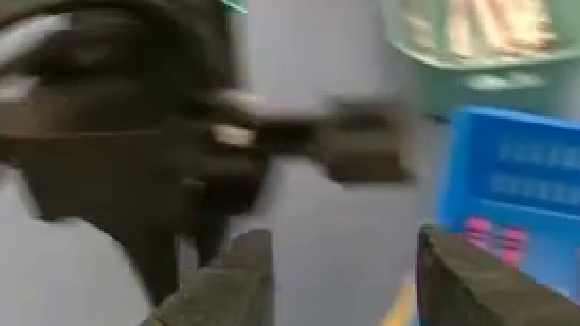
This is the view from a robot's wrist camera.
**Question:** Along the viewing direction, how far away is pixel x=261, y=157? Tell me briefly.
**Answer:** About 0.235 m.

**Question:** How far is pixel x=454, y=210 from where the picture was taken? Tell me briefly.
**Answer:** 0.308 m from the camera.

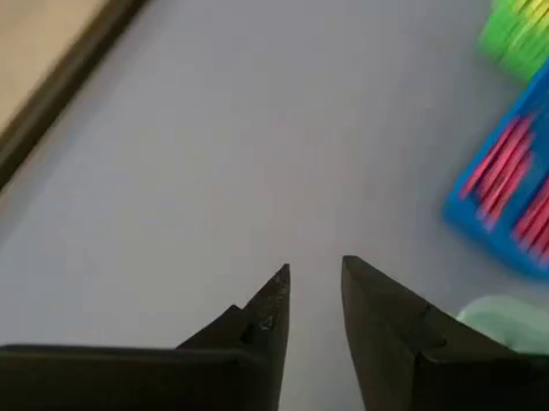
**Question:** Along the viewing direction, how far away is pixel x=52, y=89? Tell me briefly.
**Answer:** About 0.309 m.

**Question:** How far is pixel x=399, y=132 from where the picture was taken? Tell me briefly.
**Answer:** 0.318 m from the camera.

